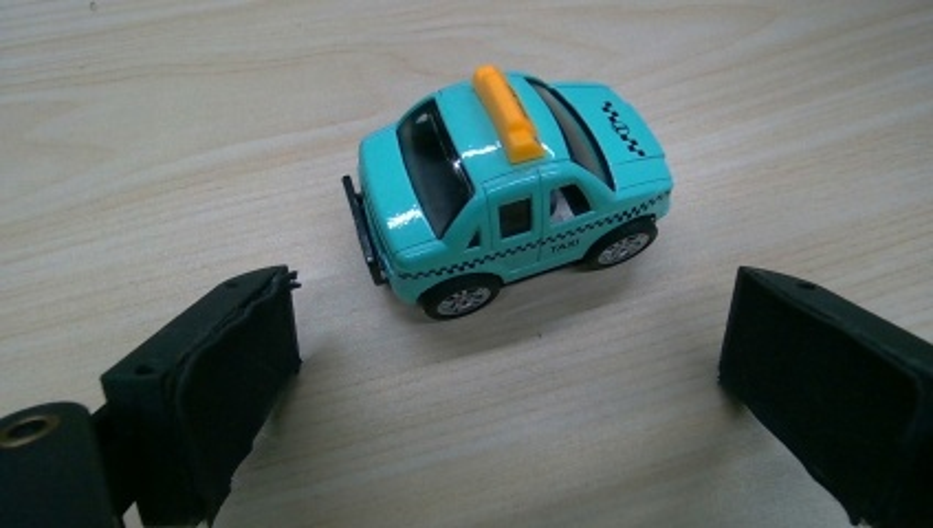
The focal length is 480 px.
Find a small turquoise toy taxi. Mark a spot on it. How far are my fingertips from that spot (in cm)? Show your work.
Where the fingertips would meet: pixel (507, 295), depth ≈ 11.4 cm
Small turquoise toy taxi: pixel (513, 188), depth ≈ 8.3 cm
Forward = object depth − fingertip depth = 8.3 − 11.4 = -3.1 cm
Right of the fingertips ≈ -0.1 cm
Down from the fingertips ≈ -2.1 cm
Total distance = √(forward² + right² + down²) = √((-3.1)² + (-0.1)² + (-2.1)²) = 3.7 cm
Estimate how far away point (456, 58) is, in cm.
14.3
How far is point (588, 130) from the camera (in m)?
0.098
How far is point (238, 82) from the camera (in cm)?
14.0
